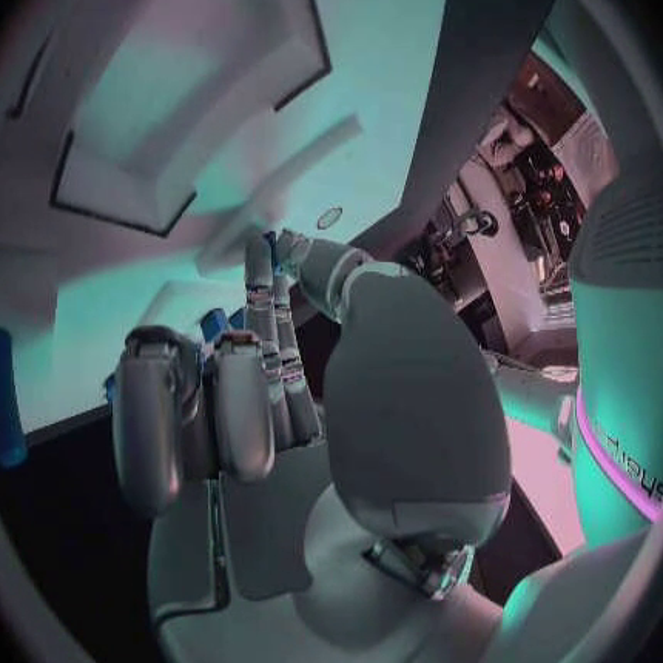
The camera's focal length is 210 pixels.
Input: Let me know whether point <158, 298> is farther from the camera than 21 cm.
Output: No.
